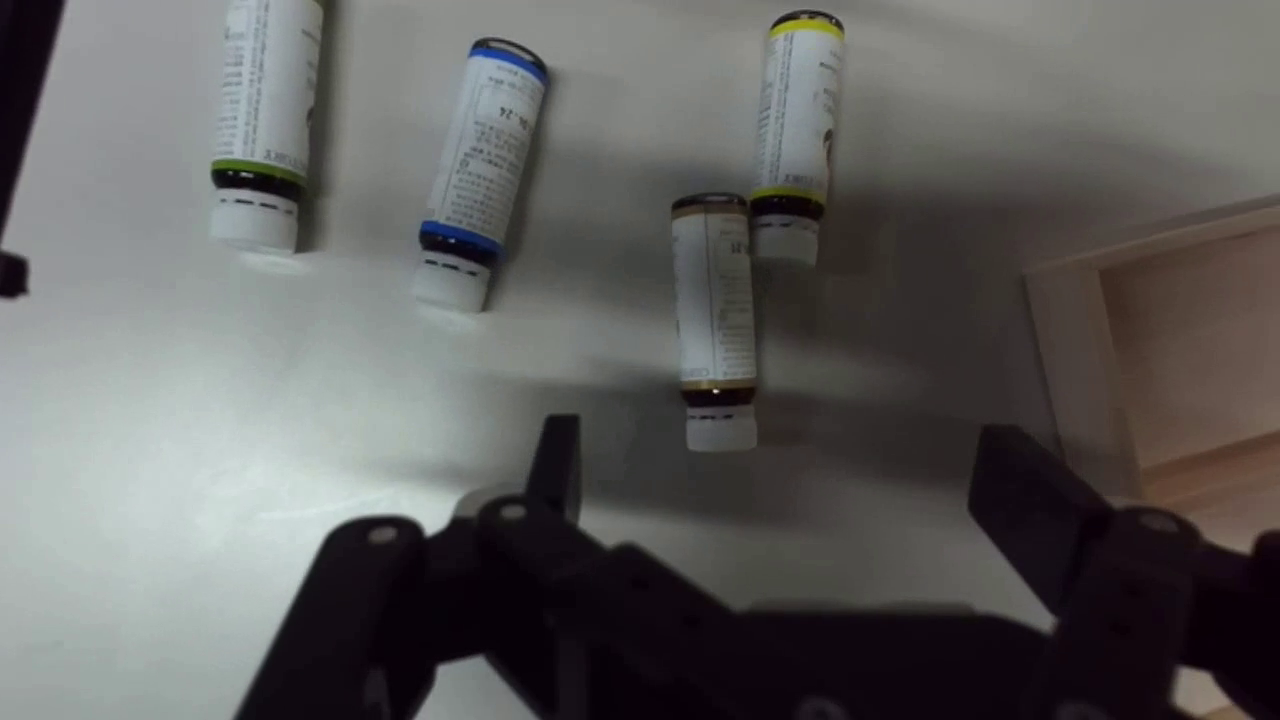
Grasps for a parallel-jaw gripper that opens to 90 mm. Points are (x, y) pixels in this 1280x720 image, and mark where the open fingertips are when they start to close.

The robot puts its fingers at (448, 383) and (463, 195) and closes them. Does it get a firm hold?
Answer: No

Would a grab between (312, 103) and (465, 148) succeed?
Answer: No

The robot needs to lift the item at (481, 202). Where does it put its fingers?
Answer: [[406, 164], [553, 207]]

